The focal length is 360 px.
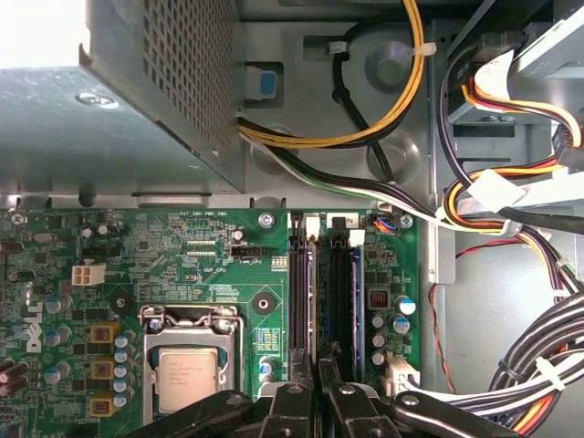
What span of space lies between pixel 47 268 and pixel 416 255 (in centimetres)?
19.4

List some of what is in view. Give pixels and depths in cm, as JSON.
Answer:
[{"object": "blue-green stick", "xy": [360, 302], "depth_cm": 16.0}, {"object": "processor socket", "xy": [190, 370], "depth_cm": 18.1}]

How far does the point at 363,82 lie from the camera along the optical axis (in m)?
0.201

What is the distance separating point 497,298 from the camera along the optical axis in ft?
0.656

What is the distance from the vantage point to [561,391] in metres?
0.130

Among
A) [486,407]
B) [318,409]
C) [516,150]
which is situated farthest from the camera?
[516,150]

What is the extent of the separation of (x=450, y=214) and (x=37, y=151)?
0.161 metres

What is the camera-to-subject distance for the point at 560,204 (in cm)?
11.4

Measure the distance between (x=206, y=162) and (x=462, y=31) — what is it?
14.9 centimetres

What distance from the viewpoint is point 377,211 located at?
186 mm

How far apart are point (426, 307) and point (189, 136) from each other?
0.505 ft

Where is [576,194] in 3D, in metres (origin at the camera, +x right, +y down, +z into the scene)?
(0.078, -0.008, 0.098)

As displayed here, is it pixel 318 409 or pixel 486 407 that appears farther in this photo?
pixel 486 407

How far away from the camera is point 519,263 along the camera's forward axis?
20.0cm

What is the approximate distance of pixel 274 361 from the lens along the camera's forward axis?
0.608ft

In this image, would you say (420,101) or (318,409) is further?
(420,101)

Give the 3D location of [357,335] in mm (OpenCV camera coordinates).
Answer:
(30, 50, 163)

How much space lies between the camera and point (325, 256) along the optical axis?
17.4 cm
